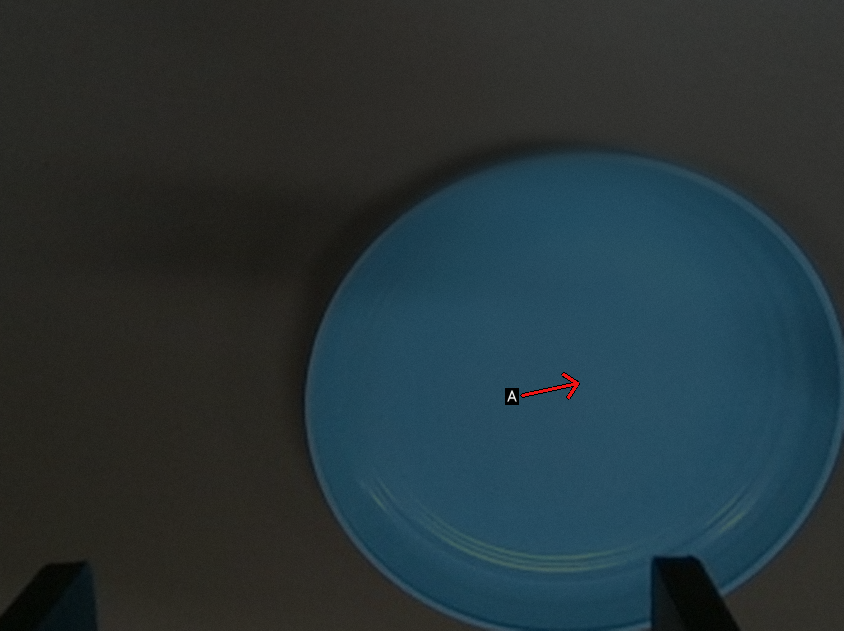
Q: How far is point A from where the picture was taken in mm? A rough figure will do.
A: approx. 360 mm
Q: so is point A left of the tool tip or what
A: no
